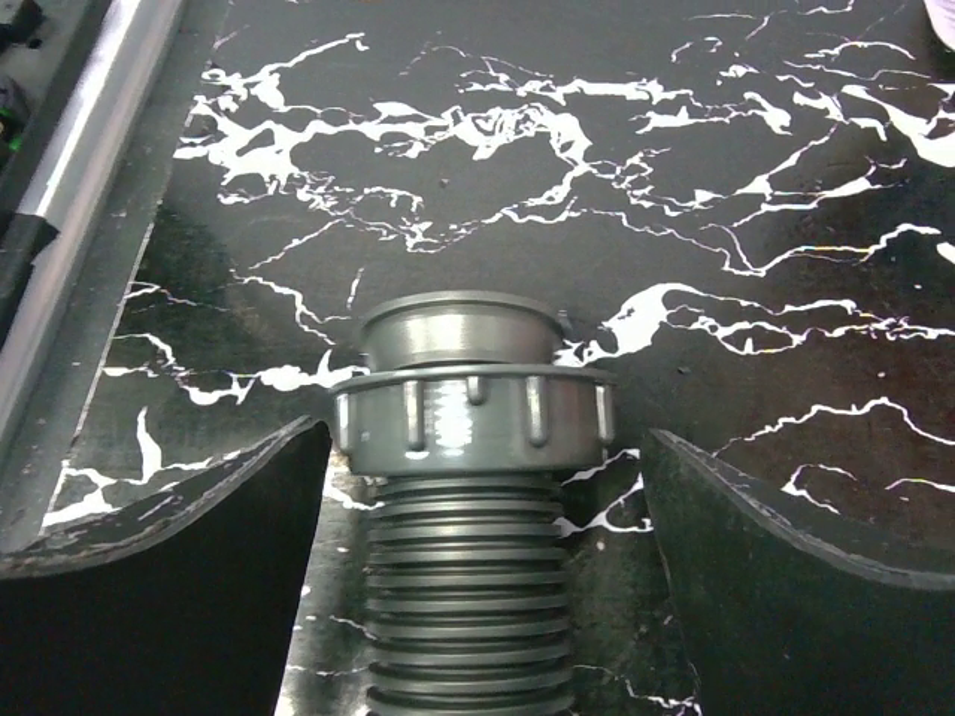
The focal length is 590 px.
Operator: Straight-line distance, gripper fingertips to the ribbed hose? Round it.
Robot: 5 centimeters
